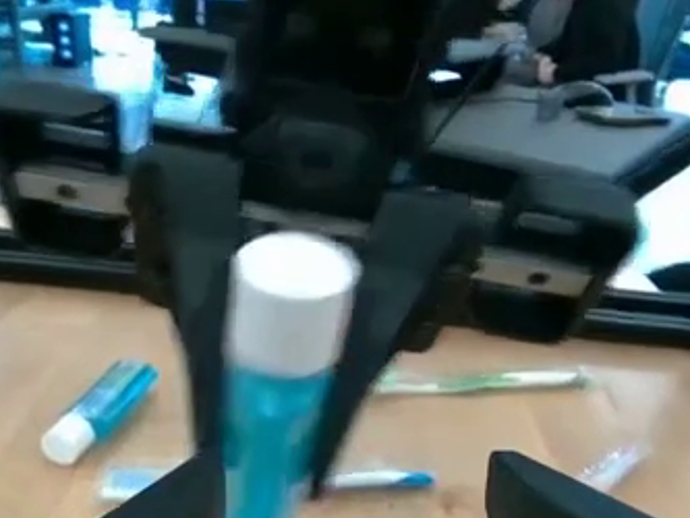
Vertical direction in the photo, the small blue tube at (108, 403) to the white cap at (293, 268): up.
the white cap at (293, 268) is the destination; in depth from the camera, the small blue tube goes closer
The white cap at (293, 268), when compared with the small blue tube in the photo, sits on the right.
